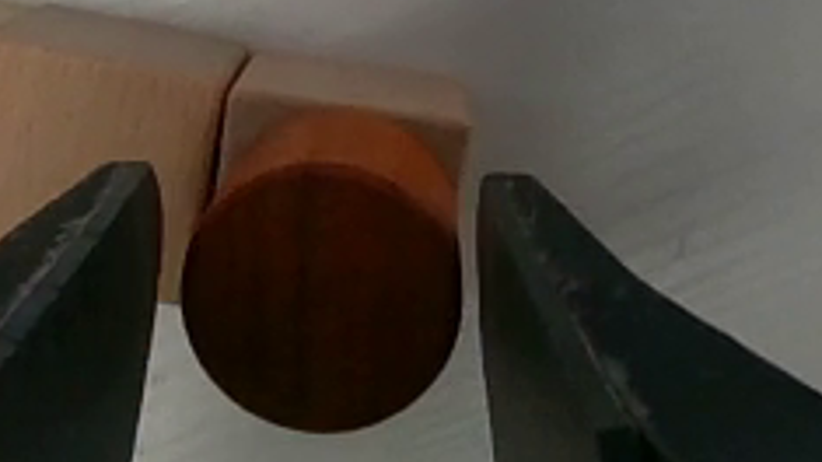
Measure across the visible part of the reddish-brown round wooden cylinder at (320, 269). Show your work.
Physical span ≈ 2.8 cm
Opposite edges: (183, 269), (459, 269)
Span in pixels = 459 − 183 = 276 px
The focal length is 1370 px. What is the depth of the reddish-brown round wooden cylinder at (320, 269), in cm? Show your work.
Depth = focal length × physical span / span in pixels = 1370 × 2.8 / 276 = 13.9 cm
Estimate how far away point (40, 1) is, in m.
0.194
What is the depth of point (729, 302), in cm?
19.8
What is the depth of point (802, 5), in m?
0.191
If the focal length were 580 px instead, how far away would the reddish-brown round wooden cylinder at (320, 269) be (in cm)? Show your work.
Depth = focal length × physical span / span in pixels = 580 × 2.8 / 276 = 5.9 cm
